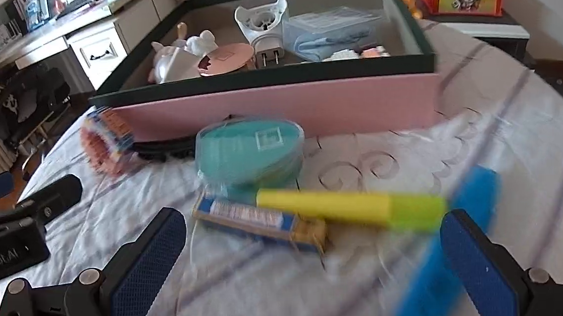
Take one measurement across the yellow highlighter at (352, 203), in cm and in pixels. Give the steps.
Real size ~ 1.6 cm
Edges: (351, 223), (353, 192)
Size in the image = sqrt((353 - 351)**2 + (223 - 192)**2) = 31 px
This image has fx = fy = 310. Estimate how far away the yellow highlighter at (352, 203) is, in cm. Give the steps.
Depth = focal length * real size / size in the image = 310 * 1.6 / 31 = 16.0 cm
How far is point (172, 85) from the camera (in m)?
0.204
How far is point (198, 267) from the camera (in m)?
0.155
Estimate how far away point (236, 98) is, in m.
0.204
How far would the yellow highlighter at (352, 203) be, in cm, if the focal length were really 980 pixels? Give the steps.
Depth = focal length * real size / size in the image = 980 * 1.6 / 31 = 50.6 cm
